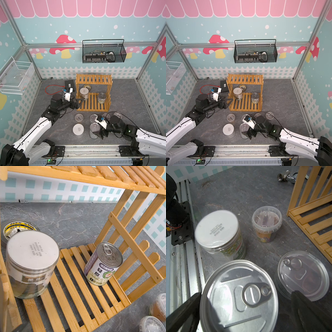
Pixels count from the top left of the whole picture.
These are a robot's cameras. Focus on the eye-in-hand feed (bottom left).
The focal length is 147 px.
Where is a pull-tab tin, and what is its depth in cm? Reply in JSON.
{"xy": [103, 263], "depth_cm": 33.9}
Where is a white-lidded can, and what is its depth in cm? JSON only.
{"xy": [32, 254], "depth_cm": 24.3}
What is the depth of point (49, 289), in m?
0.337
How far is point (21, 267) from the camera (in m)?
0.226
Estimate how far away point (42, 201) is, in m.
0.582
